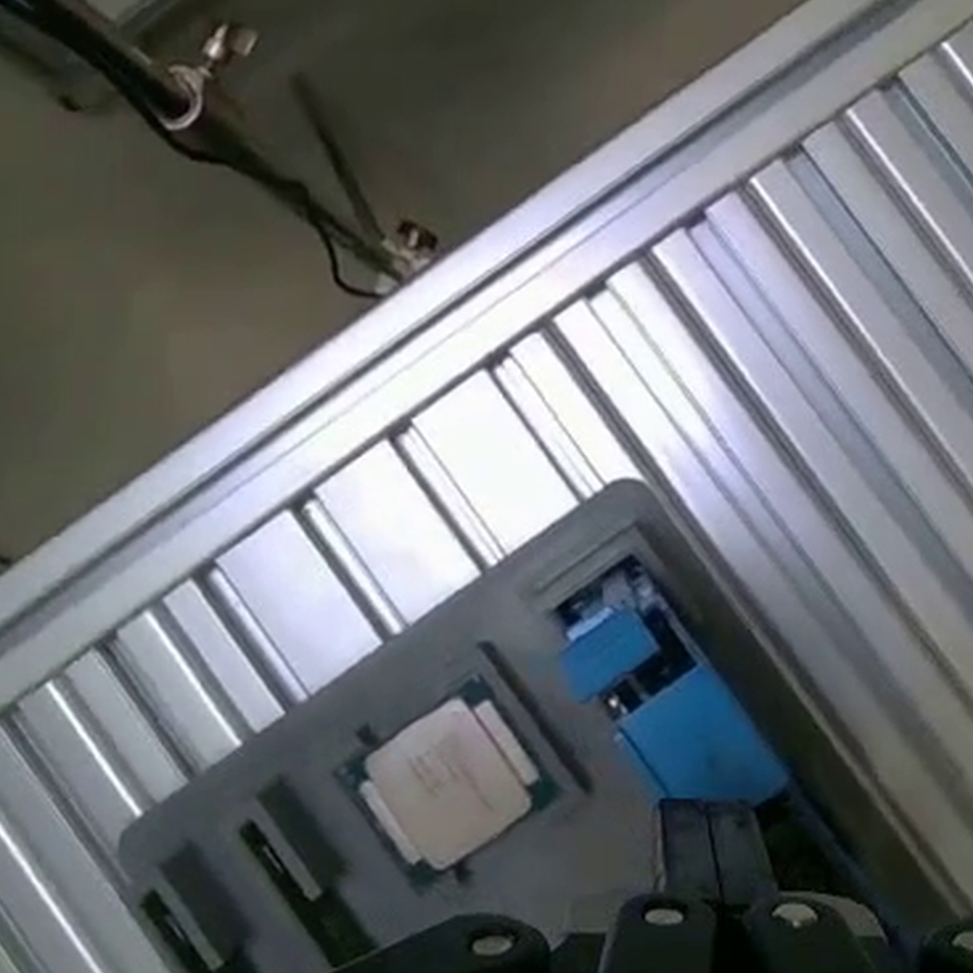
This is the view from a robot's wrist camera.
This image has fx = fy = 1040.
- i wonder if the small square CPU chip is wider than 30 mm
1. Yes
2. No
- 1
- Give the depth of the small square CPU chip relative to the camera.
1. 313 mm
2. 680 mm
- 1
